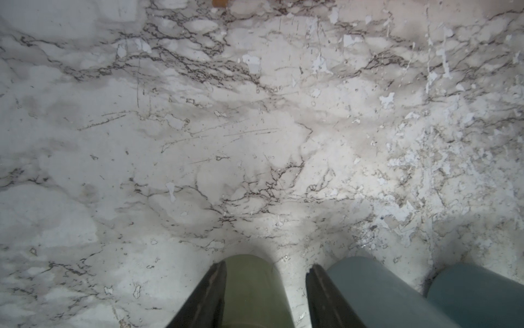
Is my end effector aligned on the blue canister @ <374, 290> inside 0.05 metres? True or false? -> false
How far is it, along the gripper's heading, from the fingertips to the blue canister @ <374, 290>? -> ~0.013 metres
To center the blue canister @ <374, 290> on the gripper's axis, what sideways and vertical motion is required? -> right 0.074 metres, down 0.037 metres
